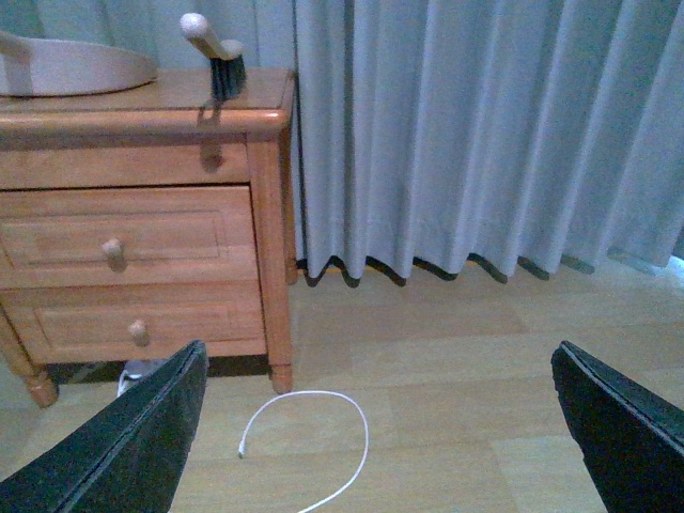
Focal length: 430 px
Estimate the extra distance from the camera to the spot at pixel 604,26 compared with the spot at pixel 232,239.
7.8 inches
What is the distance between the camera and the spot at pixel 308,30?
29.9 inches
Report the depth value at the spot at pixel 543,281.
43.8 inches
